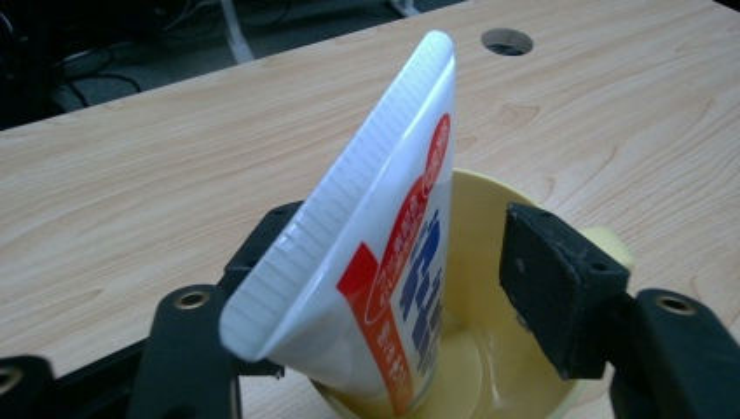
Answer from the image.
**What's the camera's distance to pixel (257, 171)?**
26.5 cm.

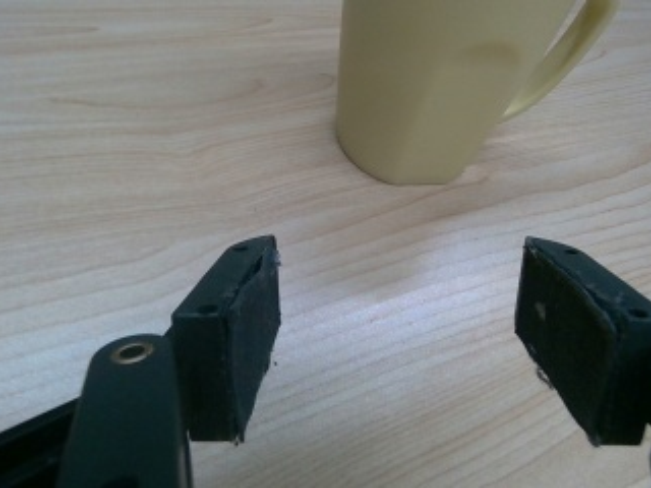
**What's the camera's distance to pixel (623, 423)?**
6.9 cm.

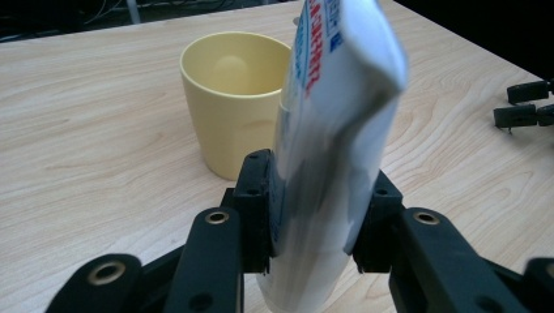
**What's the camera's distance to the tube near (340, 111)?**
5.6 cm.

